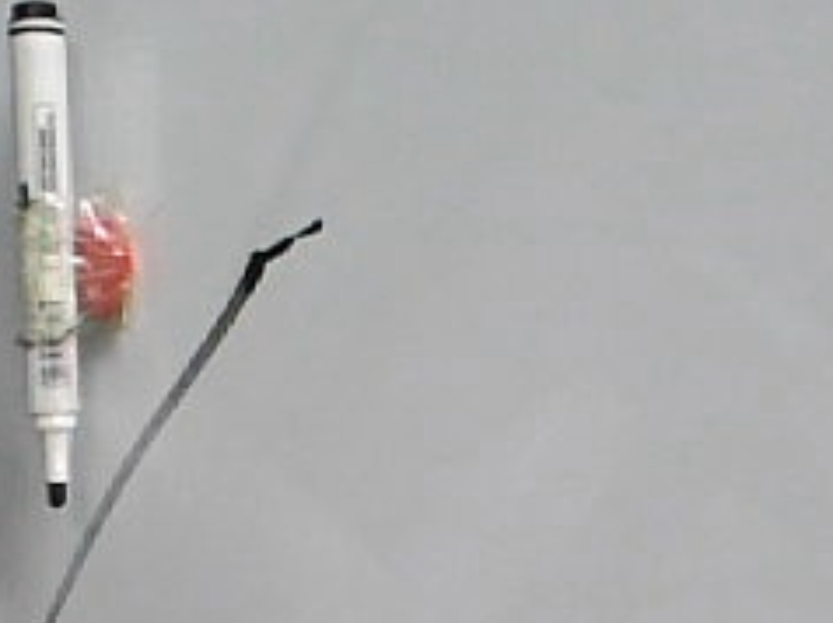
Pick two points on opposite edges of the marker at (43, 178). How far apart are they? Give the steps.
Physical size ~ 13.7 cm
Edge pixels: (36, 1), (58, 504)
Apparent size = sqrt((58 - 36)**2 + (504 - 1)**2) = 503 px
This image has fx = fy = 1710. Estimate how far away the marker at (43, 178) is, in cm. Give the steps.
Depth = focal length * physical size / apparent size = 1710 * 13.7 / 503 = 46.6 cm
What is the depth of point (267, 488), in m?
0.449
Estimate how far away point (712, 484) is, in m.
0.369
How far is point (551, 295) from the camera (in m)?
0.391
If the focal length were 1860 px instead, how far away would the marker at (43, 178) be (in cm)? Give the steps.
Depth = focal length * physical size / apparent size = 1860 * 13.7 / 503 = 50.7 cm
